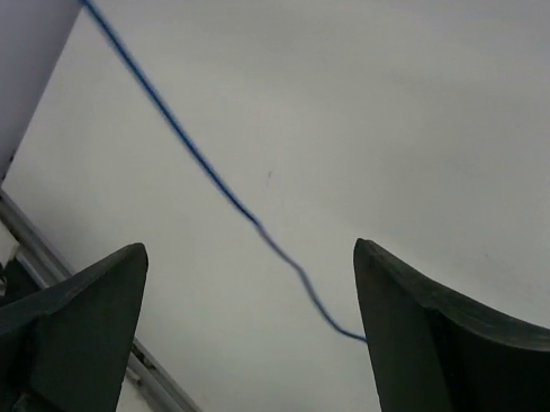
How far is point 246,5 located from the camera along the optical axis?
0.418m

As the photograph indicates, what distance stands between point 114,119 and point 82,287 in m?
0.439

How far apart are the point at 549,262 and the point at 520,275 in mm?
16

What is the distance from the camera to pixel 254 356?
332 millimetres

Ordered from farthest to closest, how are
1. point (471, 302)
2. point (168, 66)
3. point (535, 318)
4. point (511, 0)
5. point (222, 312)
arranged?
point (168, 66), point (222, 312), point (511, 0), point (535, 318), point (471, 302)

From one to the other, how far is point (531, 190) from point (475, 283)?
0.204ft

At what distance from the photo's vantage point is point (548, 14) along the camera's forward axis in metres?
0.268

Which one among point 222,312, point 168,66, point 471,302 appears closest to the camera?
point 471,302

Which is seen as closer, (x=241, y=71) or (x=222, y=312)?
(x=222, y=312)

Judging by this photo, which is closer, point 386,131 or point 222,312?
point 386,131

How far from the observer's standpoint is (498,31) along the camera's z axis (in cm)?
28.2

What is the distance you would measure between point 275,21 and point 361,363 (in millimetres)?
291

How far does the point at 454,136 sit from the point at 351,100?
8.3 cm

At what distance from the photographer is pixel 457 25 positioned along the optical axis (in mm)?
299

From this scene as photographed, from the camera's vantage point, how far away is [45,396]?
0.080m

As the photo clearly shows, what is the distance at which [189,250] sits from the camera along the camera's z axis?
0.391m

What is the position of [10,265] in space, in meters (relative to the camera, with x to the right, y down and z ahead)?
(-0.331, 0.075, 0.547)

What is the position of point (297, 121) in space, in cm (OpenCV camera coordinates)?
(1.8, -6.8, 35.6)

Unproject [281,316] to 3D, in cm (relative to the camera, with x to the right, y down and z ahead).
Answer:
(0.5, 8.0, 32.7)

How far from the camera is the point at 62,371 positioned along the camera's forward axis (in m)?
0.087

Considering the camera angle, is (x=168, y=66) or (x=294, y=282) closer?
(x=294, y=282)

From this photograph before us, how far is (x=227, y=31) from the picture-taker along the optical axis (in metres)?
0.424

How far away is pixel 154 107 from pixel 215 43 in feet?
0.308
